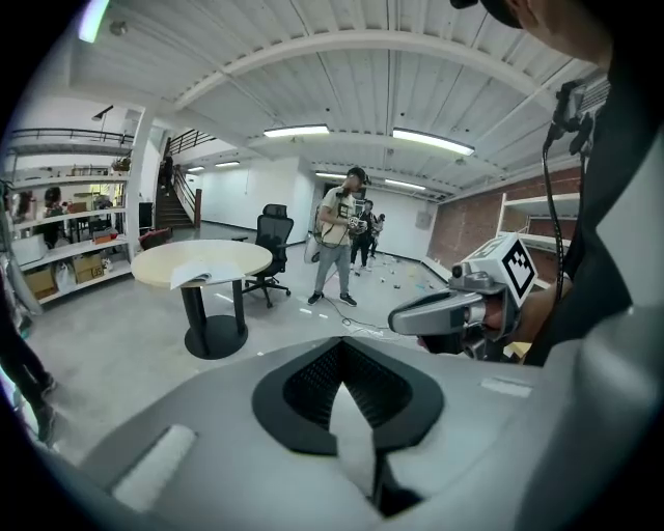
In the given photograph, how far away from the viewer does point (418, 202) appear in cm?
509.1

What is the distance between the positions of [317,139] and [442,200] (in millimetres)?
4622

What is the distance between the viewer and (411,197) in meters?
5.10

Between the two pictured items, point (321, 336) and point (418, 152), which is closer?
point (321, 336)

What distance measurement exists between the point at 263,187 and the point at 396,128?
4.20 meters

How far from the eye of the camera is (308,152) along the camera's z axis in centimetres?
377.2

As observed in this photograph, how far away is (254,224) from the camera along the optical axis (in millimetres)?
4750

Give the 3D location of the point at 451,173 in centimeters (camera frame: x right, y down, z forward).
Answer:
(291.2, -224.7, 306.8)

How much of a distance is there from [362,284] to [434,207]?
4514 millimetres

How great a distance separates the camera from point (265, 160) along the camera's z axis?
4200mm

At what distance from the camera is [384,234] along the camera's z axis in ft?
18.32

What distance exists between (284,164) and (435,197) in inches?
204.19

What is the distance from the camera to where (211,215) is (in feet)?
16.35

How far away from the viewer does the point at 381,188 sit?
513.8 cm

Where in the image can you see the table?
[177,258]

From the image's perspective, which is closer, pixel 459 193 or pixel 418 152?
pixel 418 152

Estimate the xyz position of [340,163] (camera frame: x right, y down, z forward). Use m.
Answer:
(0.169, -3.068, 4.322)

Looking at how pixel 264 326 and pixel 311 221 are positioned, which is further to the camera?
pixel 311 221

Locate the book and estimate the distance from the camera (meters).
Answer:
[205, 275], 0.566 meters
